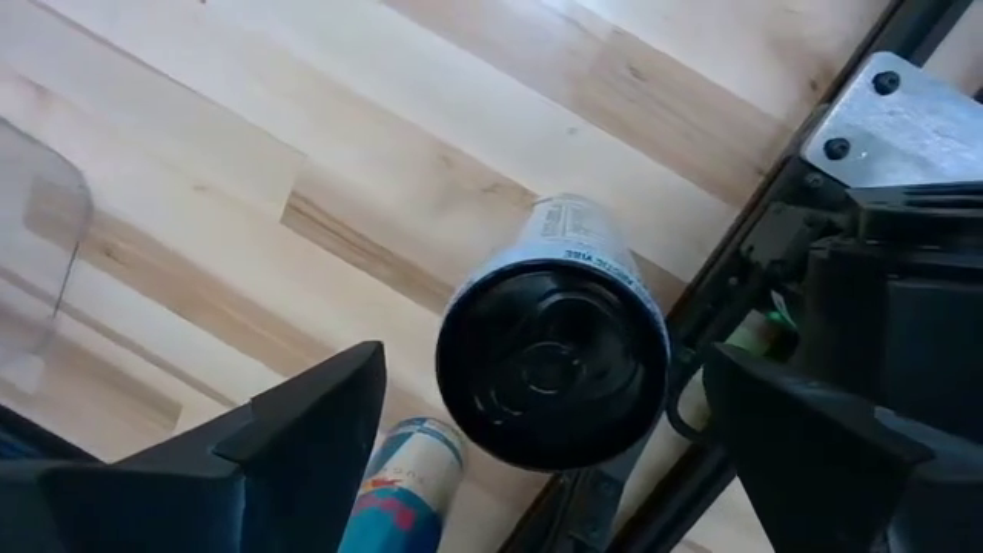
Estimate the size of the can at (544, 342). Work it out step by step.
Actual size ≈ 5.5 cm
Edges: (498, 254), (606, 459)
Apparent size = √((606 − 498)² + (459 − 254)²) = 232 px
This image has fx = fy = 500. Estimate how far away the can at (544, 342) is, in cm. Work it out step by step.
Distance from the camera = focal length × actual size / apparent size = 500 × 5.5 / 232 = 11.9 cm
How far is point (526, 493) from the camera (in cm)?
31.2
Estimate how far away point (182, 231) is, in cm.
29.7
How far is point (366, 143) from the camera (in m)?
0.266
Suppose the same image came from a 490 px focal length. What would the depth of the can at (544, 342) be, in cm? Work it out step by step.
Distance from the camera = focal length × actual size / apparent size = 490 × 5.5 / 232 = 11.6 cm
